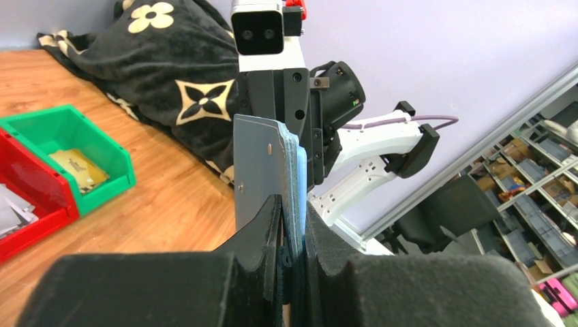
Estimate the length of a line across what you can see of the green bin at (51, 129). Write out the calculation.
Physical size: about 18.6 cm
Edge pixels: (38, 111), (115, 195)
Apparent size = sqrt((115 - 38)^2 + (195 - 111)^2) = 114 px
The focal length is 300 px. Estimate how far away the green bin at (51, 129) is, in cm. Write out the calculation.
Depth = focal length * physical size / apparent size = 300 * 18.6 / 114 = 48.9 cm
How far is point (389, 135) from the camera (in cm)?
45.8
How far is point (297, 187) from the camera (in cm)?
11.1
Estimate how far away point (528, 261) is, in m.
3.856
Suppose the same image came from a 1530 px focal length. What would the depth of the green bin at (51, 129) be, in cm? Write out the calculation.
Depth = focal length * physical size / apparent size = 1530 * 18.6 / 114 = 249.6 cm
